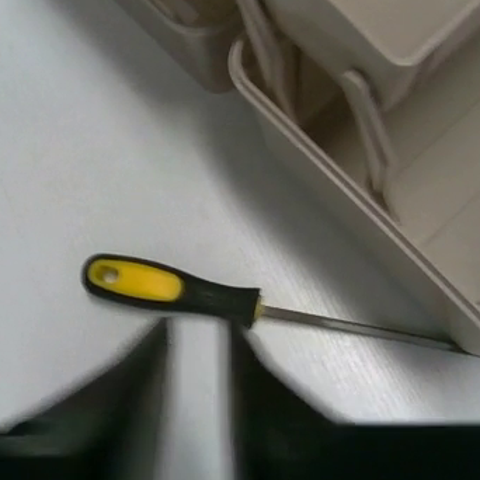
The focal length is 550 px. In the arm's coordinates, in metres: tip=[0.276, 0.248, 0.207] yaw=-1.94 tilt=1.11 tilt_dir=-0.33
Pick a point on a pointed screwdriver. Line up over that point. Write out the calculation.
Pointed screwdriver: at (131, 281)
Going straight down, the gripper lands at: (235, 363)
Error right in the picture ≈ -0.059 m
Error up in the picture ≈ 0.046 m
Picture right, in the arm's axes = (cos(yaw), sin(yaw)) = (cos(-1.94), sin(-1.94)) = (-0.361, -0.933)
Picture up, in the arm's axes = (-sin(yaw), cos(yaw)) = (0.933, -0.361)
Move = error right · picture right + error up · picture up = -0.059 · (-0.361, -0.933) + 0.046 · (0.933, -0.361) = (0.064, 0.038) m
New position = tip + move = (0.276, 0.248) + (0.064, 0.038) = (0.340, 0.286) m
Length of the move = √(0.064² + 0.038²) = 0.074 m
Lined up before the move (within 0.02 m)? 0.074 ≥ 0.02, so no
